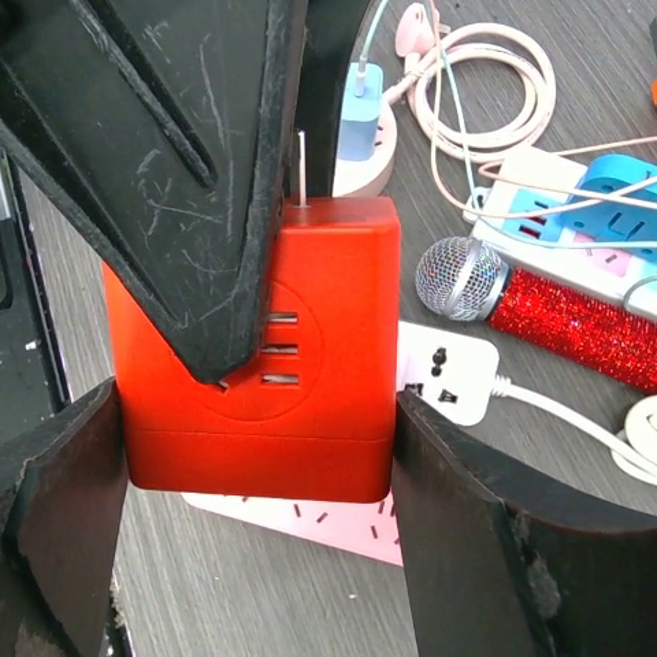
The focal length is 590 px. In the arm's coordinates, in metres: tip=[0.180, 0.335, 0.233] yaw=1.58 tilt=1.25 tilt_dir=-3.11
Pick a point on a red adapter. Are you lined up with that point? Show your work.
Red adapter: at (277, 431)
Going straight down, the gripper lands at: (262, 397)
Error right in the picture: about 0.006 m
Error up in the picture: about -0.014 m
Picture right, in the arm's axes = (cos(yaw), sin(yaw)) = (cos(1.58), sin(1.58)) = (-0.009, 1.000)
Picture up, in the arm's axes = (-sin(yaw), cos(yaw)) = (-1.000, -0.009)
Move = error right * picture right + error up * picture up = 0.006 * (-0.009, 1.000) + (-0.014) * (-1.000, -0.009) = (0.014, 0.006) m
New position = tip + move = (0.180, 0.335) + (0.014, 0.006) = (0.194, 0.341) m
Length of the move = sqrt(0.014^2 + 0.006^2) = 0.015 m
Lined up (within 0.02 m)? 0.015 < 0.02, so yes
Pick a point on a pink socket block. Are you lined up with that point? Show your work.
Pink socket block: at (312, 519)
Going straight down, the gripper lands at: (262, 397)
Error right in the picture: about 0.009 m
Error up in the picture: about -0.018 m
Picture right, in the arm's axes = (cos(yaw), sin(yaw)) = (cos(1.58), sin(1.58)) = (-0.009, 1.000)
Picture up, in the arm's axes = (-sin(yaw), cos(yaw)) = (-1.000, -0.009)
Move = error right * picture right + error up * picture up = 0.009 * (-0.009, 1.000) + (-0.018) * (-1.000, -0.009) = (0.018, 0.009) m
New position = tip + move = (0.180, 0.335) + (0.018, 0.009) = (0.198, 0.344) m
Length of the move = sqrt(0.018^2 + 0.009^2) = 0.02012 m
Lined up (within 0.02 m)? 0.02012 >= 0.02, so no
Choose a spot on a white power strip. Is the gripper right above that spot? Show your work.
White power strip: at (598, 273)
Going straight down, the gripper lands at: (262, 397)
Error right in the picture: about 0.181 m
Error up in the picture: about 0.119 m
Picture right, in the arm's axes = (cos(yaw), sin(yaw)) = (cos(1.58), sin(1.58)) = (-0.009, 1.000)
Picture up, in the arm's axes = (-sin(yaw), cos(yaw)) = (-1.000, -0.009)
Move = error right * picture right + error up * picture up = 0.181 * (-0.009, 1.000) + 0.119 * (-1.000, -0.009) = (-0.121, 0.180) m
New position = tip + move = (0.180, 0.335) + (-0.121, 0.180) = (0.059, 0.515) m
Length of the move = sqrt((-0.121)^2 + 0.180^2) = 0.217 m
Lined up (within 0.02 m)? 0.217 >= 0.02, so no
